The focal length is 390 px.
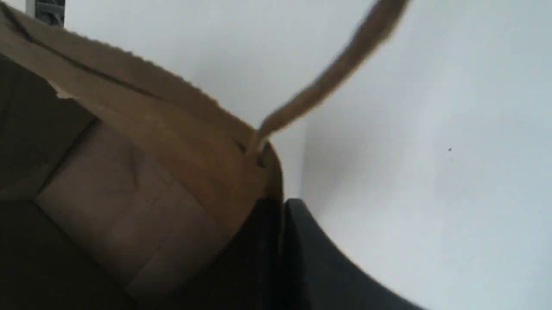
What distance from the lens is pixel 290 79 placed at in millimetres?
326

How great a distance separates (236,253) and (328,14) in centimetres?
24.5

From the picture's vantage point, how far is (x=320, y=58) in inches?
11.91

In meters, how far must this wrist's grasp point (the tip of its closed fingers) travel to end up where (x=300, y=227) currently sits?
0.027

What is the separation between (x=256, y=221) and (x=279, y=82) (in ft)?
0.806

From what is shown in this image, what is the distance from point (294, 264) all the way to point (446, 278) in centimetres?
19.8

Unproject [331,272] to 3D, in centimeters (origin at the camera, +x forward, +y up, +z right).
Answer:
(7.5, -2.7, 1.0)

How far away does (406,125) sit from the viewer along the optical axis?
0.836 feet

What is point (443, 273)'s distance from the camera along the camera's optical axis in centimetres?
24.3

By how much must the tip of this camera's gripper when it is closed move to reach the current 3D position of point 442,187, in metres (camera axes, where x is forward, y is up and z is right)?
(0.118, -0.004, 0.098)

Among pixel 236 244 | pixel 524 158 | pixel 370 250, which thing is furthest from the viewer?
pixel 370 250

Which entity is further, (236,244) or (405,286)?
(405,286)

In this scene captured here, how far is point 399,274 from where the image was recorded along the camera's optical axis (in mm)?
265

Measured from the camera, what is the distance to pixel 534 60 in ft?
0.653

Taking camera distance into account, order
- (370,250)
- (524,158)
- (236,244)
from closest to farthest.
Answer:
1. (236,244)
2. (524,158)
3. (370,250)

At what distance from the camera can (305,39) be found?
31.2 centimetres

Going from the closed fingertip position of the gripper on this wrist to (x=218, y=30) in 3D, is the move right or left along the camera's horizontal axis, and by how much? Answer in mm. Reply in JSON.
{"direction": "left", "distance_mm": 58}

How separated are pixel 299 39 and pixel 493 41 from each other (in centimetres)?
14.6

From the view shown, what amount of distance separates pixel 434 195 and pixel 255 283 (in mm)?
201

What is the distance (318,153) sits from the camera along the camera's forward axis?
1.021 feet

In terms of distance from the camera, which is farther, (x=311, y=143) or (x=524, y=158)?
(x=311, y=143)

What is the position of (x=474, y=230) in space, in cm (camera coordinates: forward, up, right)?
(22.7, -5.7, 11.2)

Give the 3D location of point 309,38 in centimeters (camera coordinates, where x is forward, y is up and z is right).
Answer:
(30.8, 7.4, 2.4)

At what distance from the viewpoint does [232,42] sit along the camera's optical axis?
14.35 inches

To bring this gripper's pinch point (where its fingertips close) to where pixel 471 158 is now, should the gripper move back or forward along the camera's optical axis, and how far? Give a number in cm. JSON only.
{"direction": "forward", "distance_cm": 10.5}

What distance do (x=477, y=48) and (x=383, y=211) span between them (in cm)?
11.9

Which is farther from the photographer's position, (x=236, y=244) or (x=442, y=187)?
(x=442, y=187)
